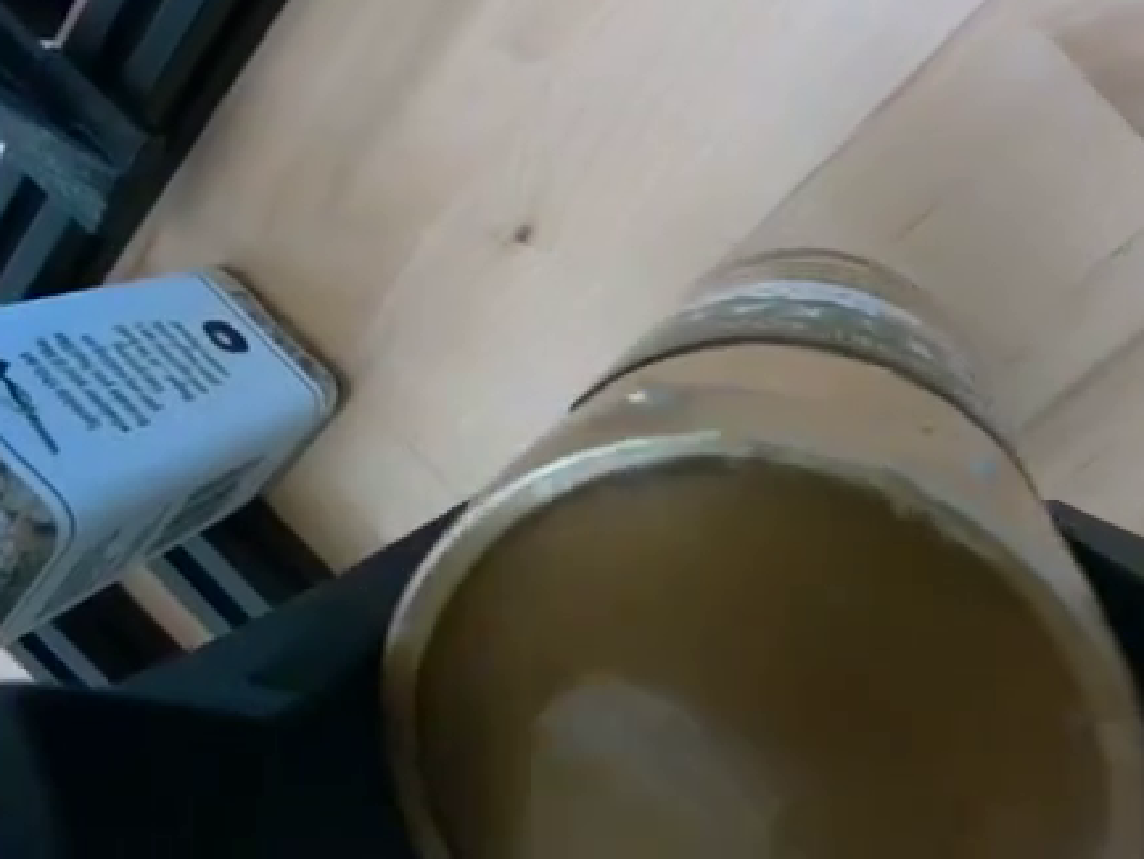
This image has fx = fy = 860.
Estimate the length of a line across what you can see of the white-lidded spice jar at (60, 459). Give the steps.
True span ≈ 5.1 cm
Edges: (32, 303), (86, 597)
Span in the image = sqrt((86 - 32)^2 + (597 - 303)^2) = 299 px
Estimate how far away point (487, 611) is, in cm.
6.7
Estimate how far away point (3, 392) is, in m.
0.129
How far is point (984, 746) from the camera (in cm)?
6.3
